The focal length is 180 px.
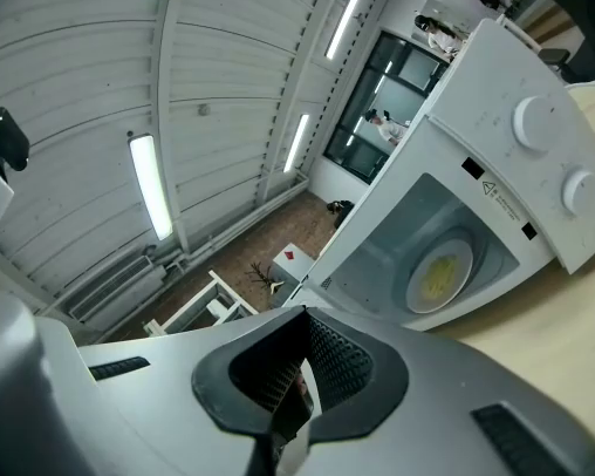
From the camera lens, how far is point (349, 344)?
0.072m

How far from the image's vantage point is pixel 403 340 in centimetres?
6.6

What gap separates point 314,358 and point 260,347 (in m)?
0.048

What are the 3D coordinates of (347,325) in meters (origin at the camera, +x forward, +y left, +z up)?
(0.085, -0.025, -0.045)

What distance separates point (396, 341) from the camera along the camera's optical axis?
6.6 cm

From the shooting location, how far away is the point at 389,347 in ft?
0.208

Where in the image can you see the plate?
(442, 273)

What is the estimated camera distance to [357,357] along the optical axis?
68 millimetres

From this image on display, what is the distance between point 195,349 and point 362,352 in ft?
0.223

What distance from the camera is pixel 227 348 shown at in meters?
0.065

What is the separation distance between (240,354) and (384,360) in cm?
5.5

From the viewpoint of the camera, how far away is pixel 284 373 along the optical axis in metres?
0.092

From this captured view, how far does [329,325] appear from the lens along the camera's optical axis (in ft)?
0.283

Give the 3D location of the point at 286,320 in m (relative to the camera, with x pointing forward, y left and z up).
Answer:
(0.091, 0.006, -0.044)
